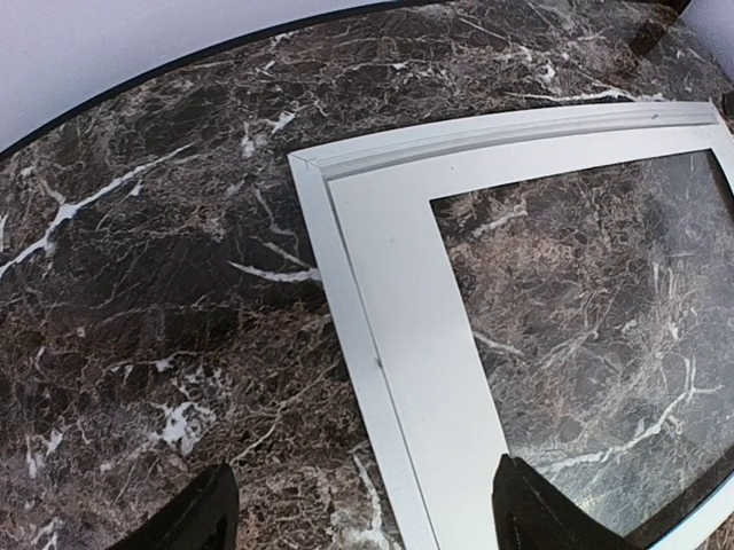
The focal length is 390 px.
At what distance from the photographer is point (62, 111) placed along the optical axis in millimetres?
248

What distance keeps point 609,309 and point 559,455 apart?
0.317ft

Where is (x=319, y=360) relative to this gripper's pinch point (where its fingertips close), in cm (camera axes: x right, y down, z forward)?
(-2.2, -1.1, 10.7)

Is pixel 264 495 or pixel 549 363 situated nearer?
pixel 264 495

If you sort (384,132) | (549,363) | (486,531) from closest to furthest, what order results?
(486,531), (549,363), (384,132)

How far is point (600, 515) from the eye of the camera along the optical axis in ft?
0.591

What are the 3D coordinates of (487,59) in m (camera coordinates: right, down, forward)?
(0.102, -0.171, 0.265)

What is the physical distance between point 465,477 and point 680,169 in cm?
30.9

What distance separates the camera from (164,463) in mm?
179

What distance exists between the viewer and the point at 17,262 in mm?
202

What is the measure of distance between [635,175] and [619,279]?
0.306 feet

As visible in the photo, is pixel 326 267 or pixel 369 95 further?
pixel 369 95

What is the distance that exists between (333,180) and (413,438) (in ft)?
0.493

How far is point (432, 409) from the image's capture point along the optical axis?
0.195 meters

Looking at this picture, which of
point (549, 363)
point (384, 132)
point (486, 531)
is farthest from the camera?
point (384, 132)

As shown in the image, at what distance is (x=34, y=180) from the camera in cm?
21.8

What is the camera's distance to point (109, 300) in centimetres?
20.0

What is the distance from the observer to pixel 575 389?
0.661 feet

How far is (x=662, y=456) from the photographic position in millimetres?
191

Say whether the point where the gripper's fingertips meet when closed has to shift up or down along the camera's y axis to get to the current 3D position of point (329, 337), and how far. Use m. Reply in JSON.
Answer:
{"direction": "up", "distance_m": 0.022}

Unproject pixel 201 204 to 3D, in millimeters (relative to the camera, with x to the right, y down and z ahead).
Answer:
(-92, -43, 219)

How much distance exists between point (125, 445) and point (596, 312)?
29.0cm

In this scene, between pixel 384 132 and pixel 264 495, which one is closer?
pixel 264 495

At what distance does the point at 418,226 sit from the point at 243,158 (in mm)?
113

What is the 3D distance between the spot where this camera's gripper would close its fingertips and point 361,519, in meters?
0.112

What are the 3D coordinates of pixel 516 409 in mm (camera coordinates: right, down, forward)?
(88, 73, 197)

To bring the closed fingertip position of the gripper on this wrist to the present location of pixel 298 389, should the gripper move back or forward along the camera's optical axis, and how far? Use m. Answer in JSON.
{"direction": "forward", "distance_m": 0.102}
